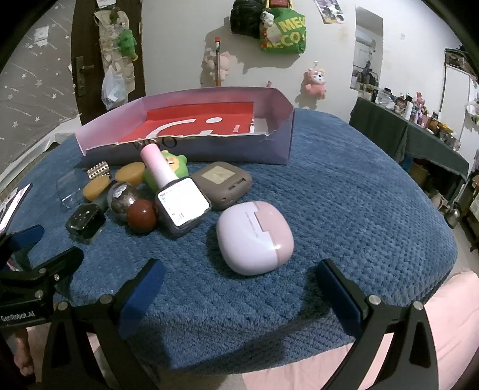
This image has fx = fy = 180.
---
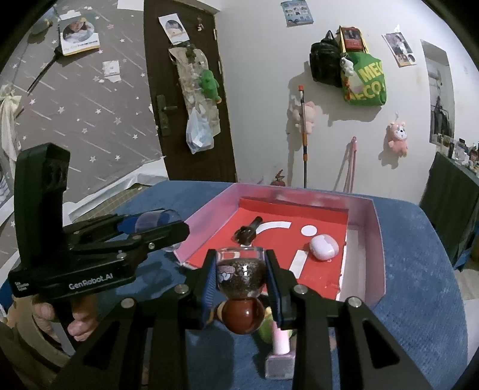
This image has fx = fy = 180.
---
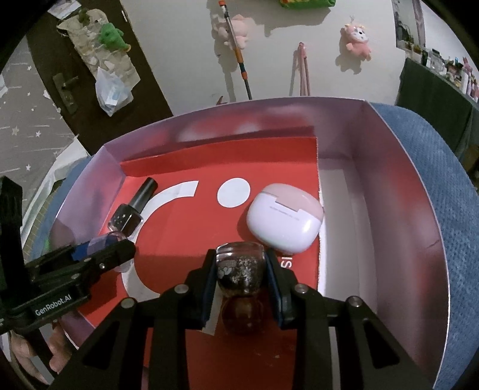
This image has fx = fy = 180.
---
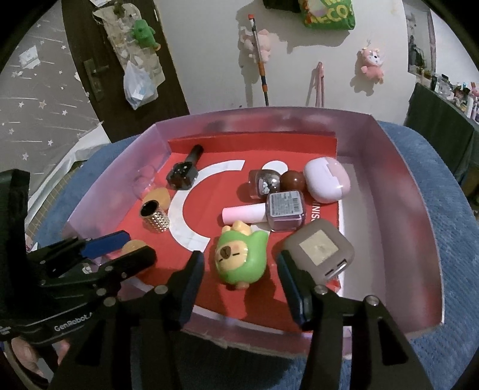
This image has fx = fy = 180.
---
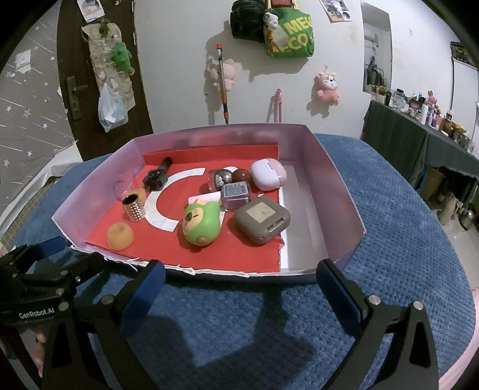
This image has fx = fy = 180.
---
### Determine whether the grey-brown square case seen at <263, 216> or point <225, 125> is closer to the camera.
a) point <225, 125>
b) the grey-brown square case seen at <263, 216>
b

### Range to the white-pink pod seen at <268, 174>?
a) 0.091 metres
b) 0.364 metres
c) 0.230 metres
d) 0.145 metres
c

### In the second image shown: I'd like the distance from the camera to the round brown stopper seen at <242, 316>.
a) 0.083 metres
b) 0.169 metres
a

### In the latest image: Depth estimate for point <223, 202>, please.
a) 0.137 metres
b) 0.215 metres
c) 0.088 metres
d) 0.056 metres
b

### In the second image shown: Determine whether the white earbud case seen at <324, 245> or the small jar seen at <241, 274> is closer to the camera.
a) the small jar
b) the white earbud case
a

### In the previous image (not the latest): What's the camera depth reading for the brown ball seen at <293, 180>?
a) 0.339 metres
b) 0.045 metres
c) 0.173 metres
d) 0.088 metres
c

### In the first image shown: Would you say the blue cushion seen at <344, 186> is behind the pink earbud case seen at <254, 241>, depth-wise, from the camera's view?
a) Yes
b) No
a

